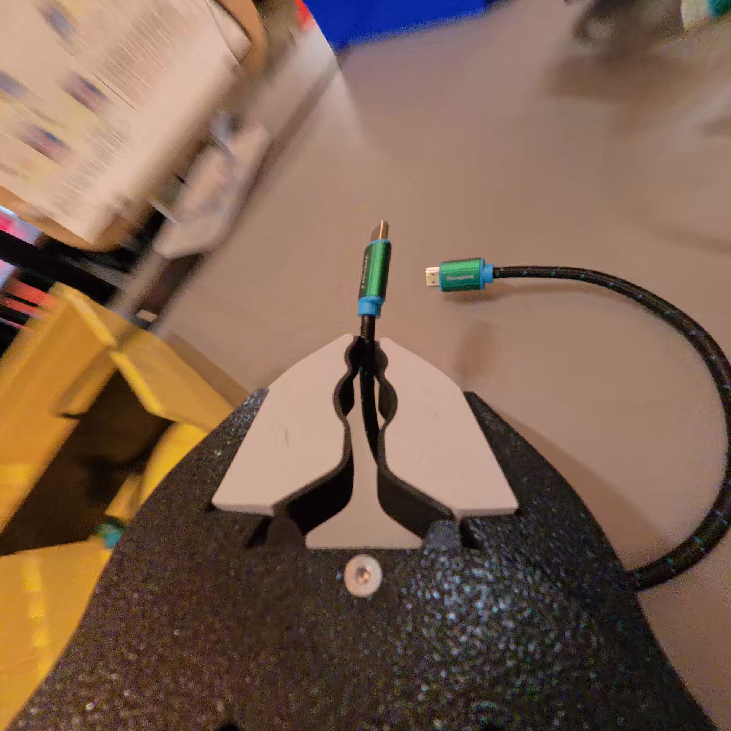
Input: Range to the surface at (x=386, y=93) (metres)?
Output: about 0.361 meters
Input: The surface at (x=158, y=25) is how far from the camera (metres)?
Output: about 0.314 meters
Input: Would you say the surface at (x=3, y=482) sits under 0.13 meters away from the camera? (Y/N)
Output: N
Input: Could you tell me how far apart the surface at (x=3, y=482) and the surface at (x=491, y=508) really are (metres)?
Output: about 0.482 meters
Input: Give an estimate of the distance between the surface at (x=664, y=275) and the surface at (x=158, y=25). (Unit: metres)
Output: about 0.501 meters
